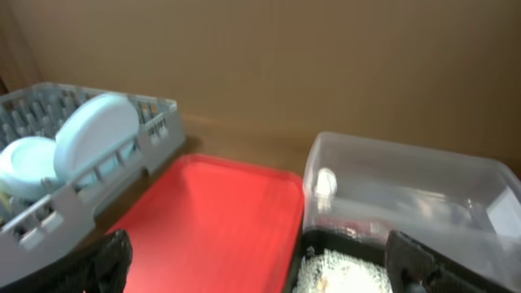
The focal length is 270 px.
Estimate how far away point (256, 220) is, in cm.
47.4
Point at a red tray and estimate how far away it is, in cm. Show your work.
Pixel: (210, 224)
Edges: (116, 223), (299, 223)
Apparent span = 299 - 116 = 183 px
Physical span ~ 31.9 cm
Depth = focal length * physical span / apparent span = 270 * 31.9 / 183 = 47.1 cm
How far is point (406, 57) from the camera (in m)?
0.566
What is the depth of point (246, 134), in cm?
71.8
